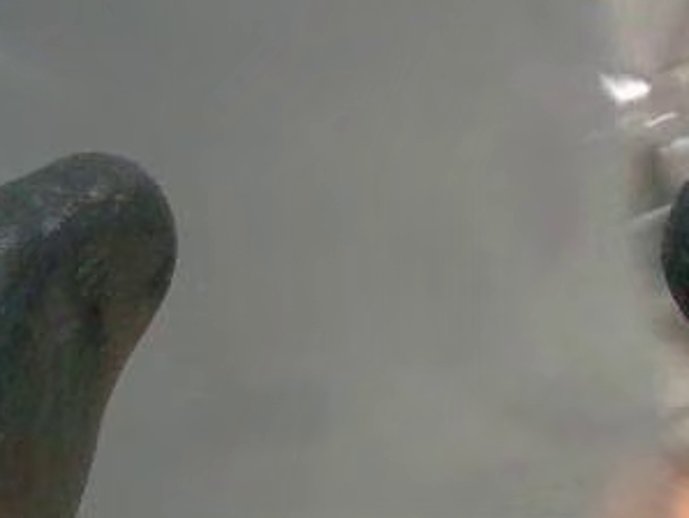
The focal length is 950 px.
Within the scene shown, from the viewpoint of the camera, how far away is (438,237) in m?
0.374

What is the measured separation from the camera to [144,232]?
9.6 cm

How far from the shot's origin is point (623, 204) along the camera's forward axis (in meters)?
0.456

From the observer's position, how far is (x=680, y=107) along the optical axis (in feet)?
1.943

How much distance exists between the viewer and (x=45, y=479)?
0.076m

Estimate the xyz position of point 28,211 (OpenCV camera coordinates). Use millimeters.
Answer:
(-27, -4, 80)

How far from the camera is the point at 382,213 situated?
34.7cm

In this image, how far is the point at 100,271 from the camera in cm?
8.7

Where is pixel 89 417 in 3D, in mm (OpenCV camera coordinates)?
(-23, 14, 87)

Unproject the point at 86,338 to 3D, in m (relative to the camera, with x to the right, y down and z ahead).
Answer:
(-0.022, 0.007, 0.083)

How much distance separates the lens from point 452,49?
341 mm

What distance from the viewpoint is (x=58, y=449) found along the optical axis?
0.079 metres
